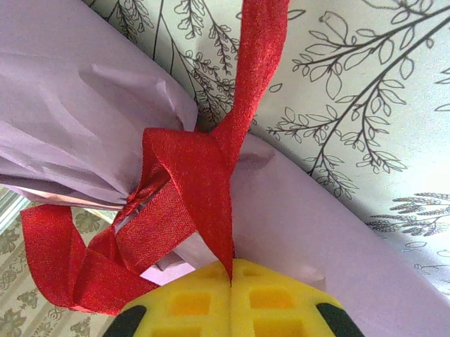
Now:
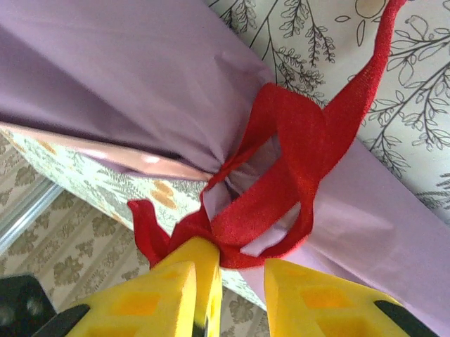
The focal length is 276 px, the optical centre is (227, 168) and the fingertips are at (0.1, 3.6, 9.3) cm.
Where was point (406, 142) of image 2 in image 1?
[350, 163]
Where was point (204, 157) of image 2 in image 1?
[103, 190]
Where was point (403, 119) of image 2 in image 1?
[341, 138]
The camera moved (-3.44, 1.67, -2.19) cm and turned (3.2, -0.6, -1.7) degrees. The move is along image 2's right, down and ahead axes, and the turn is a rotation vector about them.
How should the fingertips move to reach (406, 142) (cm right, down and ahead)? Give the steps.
Match in image 1: (350, 163)
Lens distortion: small
Without the rotation = (350, 163) rotated by (-3.2, 0.6, 1.7) degrees = (353, 182)
Disparity in x = 353 − 406 = -53 px
Pixels from centre = 353 − 227 = 126 px
Depth = (focal length × move right − pixels from centre × move ahead) ÷ disparity = (276 × (-3.44) − 126 × (-2.19)) ÷ (-53) = (-949.44 − (-275.94)) ÷ (-53) = -673.5 ÷ (-53) = 12.7 cm
Right of the camera ≈ 8.4 cm
Down from the camera ≈ -1.2 cm
Offset = (right, down, depth) − fingertips = (8.4, -1.2, 12.7) − (0.1, 3.6, 9.3) = (8.3, -4.8, 3.4) cm
Would closing now pinch that exact spot? no
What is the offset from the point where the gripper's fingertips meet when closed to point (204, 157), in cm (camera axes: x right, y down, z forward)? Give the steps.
Match in image 1: (103, 190)
Lens distortion: small
Without the rotation = (103, 190) rotated by (-3.2, 0.6, 1.7) degrees = (105, 202)
Disparity in x = 105 − 204 = -99 px
Pixels from centre = 105 − 227 = -122 px
Depth = (focal length × move right − pixels from centre × move ahead) ÷ disparity = (276 × (-3.44) − (-122) × (-2.19)) ÷ (-99) = (-949.44 − 267.18) ÷ (-99) = -1216.62 ÷ (-99) = 12.3 cm
Right of the camera = (x − centre x) × depth ÷ focal length = (204 − 227) × 12.3 ÷ 276 = -1.0 cm
Down from the camera = (y − centre y) × depth ÷ focal length = (157 − 168) × 12.3 ÷ 276 = -0.5 cm
Offset = (right, down, depth) − fingertips = (-1.0, -0.5, 12.3) − (0.1, 3.6, 9.3) = (-1.1, -4.1, 3.0) cm
Would closing now pinch that exact spot? no
